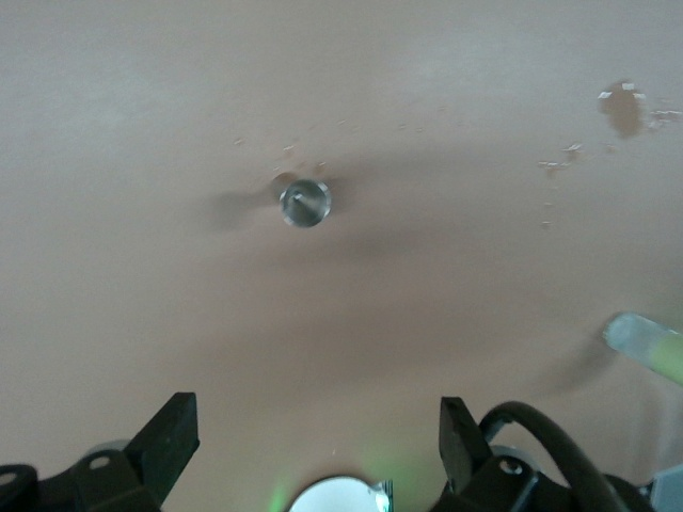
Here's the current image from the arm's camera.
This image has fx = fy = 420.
how much further is the point at x=619, y=50 than the point at x=144, y=214 from the cam Answer: 10.2 cm
Between the point at x=93, y=444 and the point at x=4, y=293, which is at greater depth? Answer: The point at x=93, y=444
Guess how far the point at x=636, y=149 is from the lens. Answer: 63.1 cm
What is the true 3D distance from the point at x=144, y=214 to the point at x=636, y=149? Answer: 70.7 cm
distance the point at x=621, y=178 and the point at x=4, y=293 Answer: 84.7 cm
